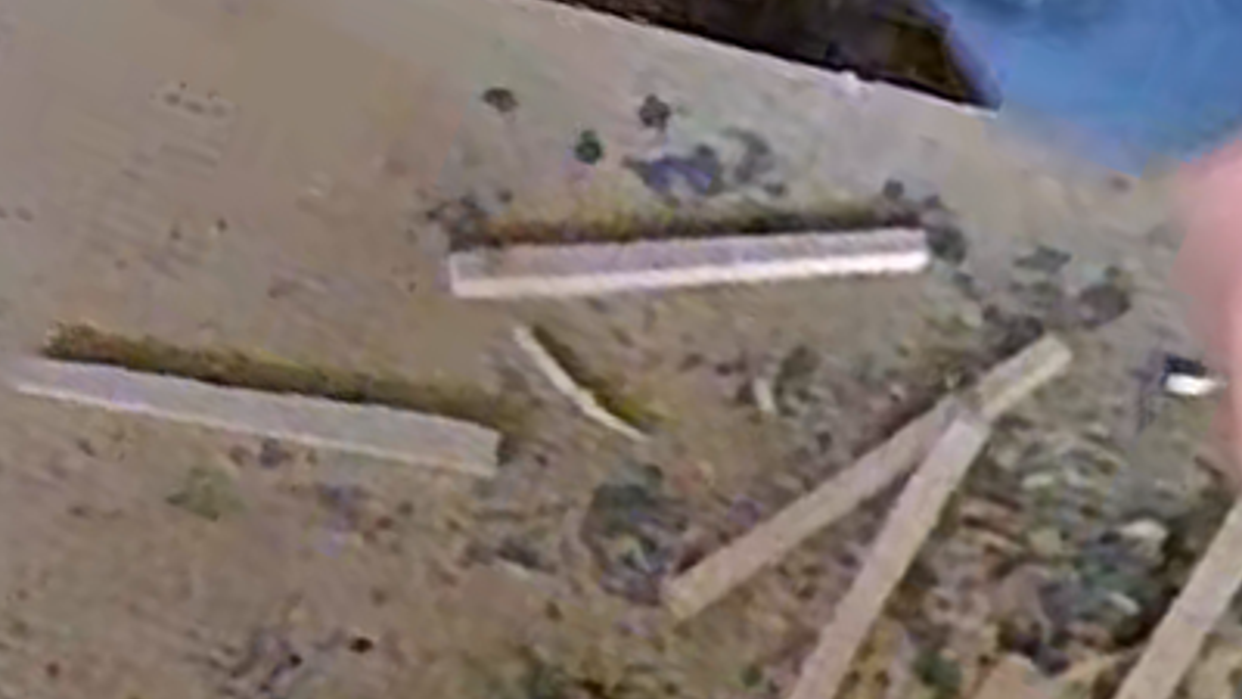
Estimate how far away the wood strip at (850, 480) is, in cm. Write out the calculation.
Opposite edges: (667, 608), (1069, 346)
Real size ≈ 9.0 cm
Size in pixels = √((1069 − 667)² + (608 − 346)²) = 480 px
Focal length ≈ 2190 px
Depth = focal length × real size ÷ size in pixels = 2190 × 9.0 ÷ 480 = 41.1 cm
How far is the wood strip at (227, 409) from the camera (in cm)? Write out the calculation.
Opposite edges: (12, 372), (500, 452)
Real size ≈ 9.3 cm
Size in pixels = √((500 − 12)² + (452 − 372)²) = 495 px
Depth = focal length × real size ÷ size in pixels = 2190 × 9.3 ÷ 495 = 41.1 cm
